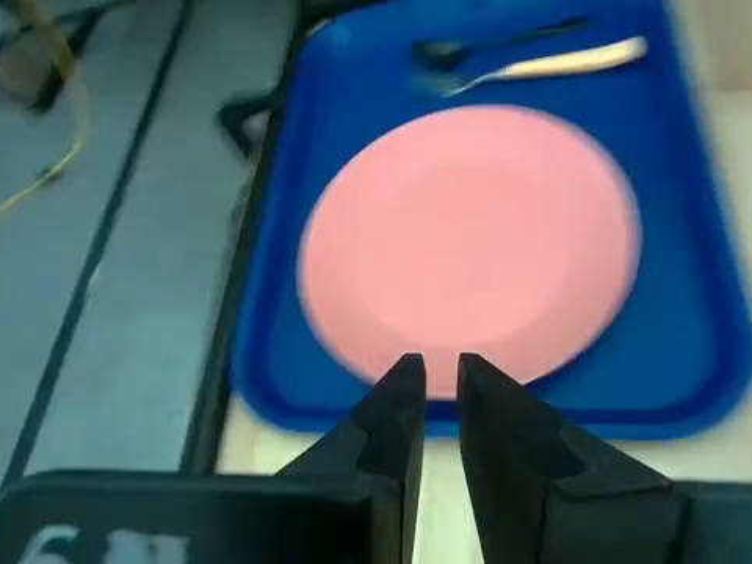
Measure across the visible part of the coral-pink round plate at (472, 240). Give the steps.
True size ~ 25.8 cm
Edge pixels: (297, 283), (636, 217)
Size in pixels = sqrt((636 - 297)**2 + (283 - 217)**2) = 345 px
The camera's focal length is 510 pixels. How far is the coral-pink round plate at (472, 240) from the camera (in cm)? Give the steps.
Depth = focal length * true size / size in pixels = 510 * 25.8 / 345 = 38.1 cm
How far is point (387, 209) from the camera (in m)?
0.443
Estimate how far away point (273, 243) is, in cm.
45.3
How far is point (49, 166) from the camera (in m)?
2.324
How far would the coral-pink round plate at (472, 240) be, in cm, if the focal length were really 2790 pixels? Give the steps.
Depth = focal length * true size / size in pixels = 2790 * 25.8 / 345 = 208.6 cm
